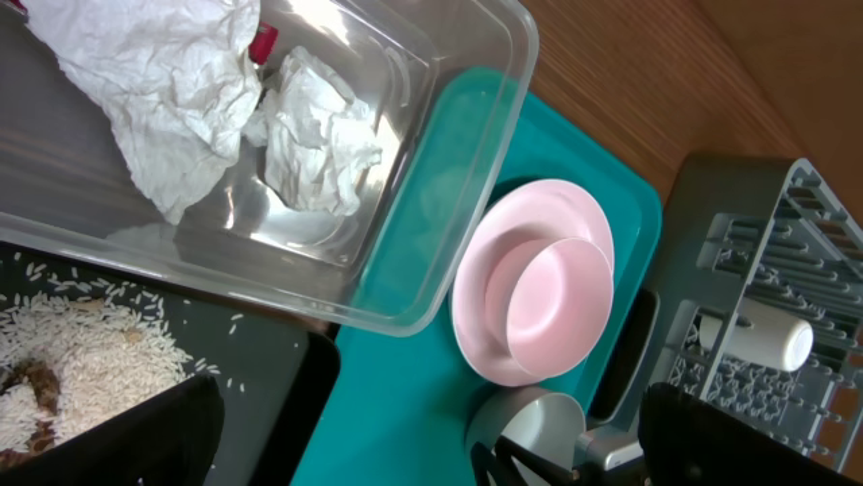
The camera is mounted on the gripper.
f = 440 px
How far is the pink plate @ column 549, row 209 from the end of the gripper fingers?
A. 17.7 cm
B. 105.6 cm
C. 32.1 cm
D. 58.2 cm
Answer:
C
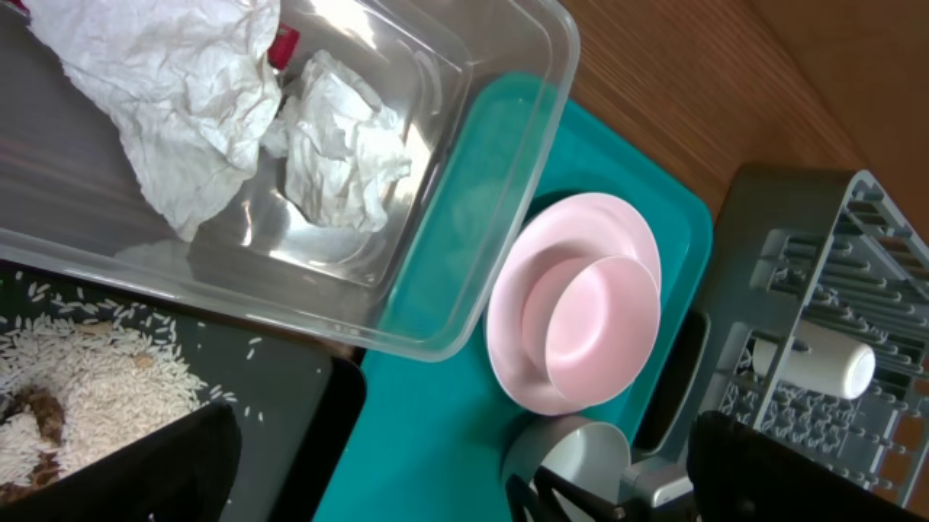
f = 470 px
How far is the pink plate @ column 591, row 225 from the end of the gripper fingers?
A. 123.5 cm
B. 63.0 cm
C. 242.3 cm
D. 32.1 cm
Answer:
D
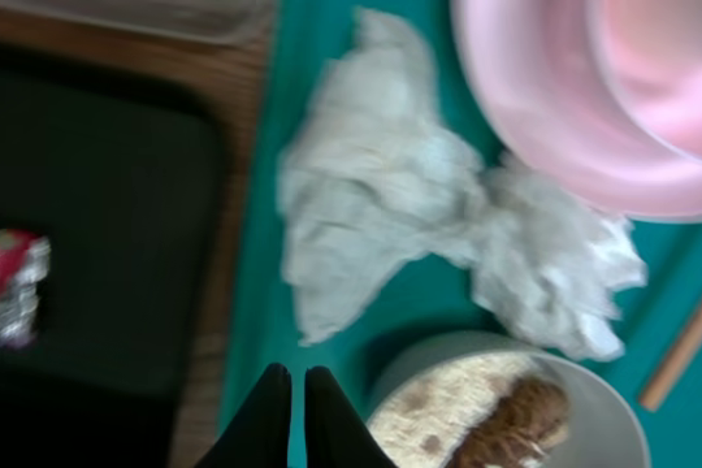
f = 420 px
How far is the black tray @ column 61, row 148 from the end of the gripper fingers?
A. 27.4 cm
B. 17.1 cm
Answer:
B
